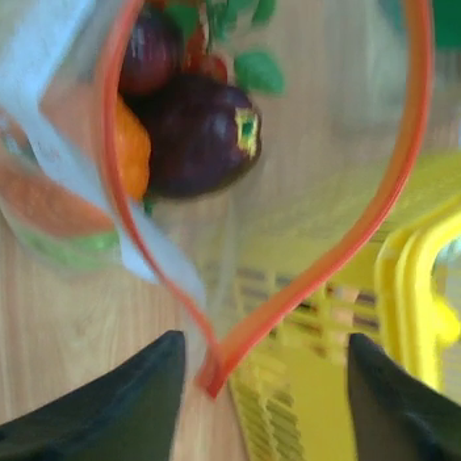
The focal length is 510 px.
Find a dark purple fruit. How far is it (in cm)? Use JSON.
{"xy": [154, 51], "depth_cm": 24.0}
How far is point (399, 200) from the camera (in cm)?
35.2
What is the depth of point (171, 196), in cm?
29.0
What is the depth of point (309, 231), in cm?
33.4
